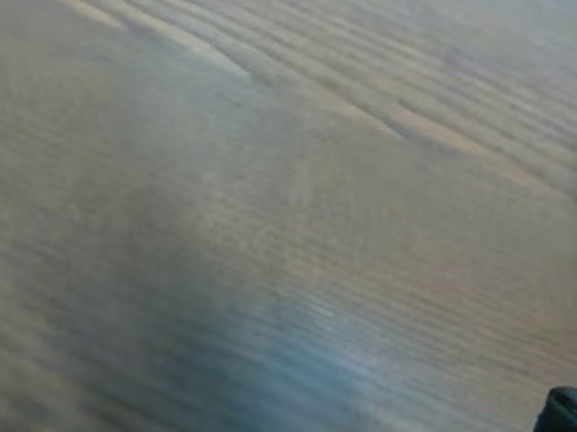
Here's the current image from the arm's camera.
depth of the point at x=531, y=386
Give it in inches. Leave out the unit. 10.5
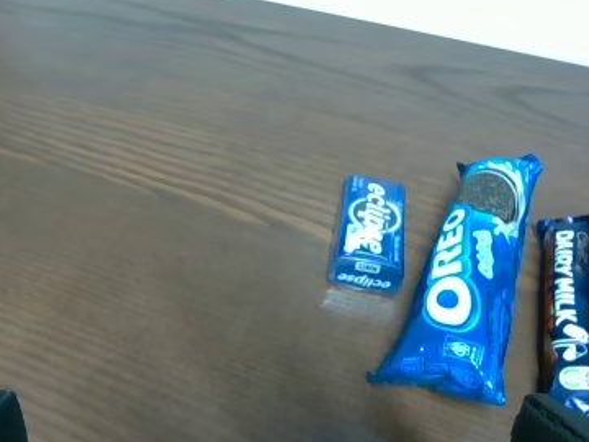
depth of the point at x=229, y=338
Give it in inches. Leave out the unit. 10.6
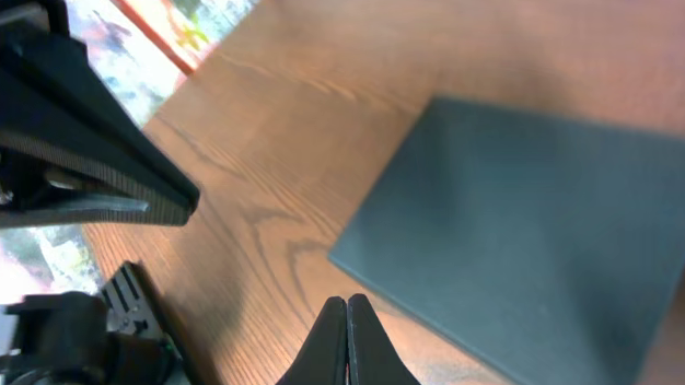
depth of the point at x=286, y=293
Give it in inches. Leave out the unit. 15.6
